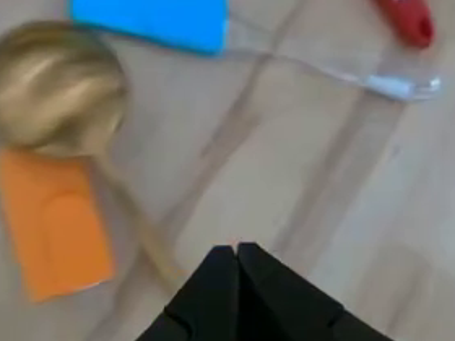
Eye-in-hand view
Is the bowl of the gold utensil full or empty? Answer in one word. Empty
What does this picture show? A black gripper is over a light wood-look surface with a gold ladle or large spoon, a blue spatula with a clear handle, an orange spatula-like piece and part of a red object.
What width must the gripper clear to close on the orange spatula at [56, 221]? 1.3 inches
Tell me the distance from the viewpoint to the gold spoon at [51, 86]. 7.4 inches
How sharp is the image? Blurry
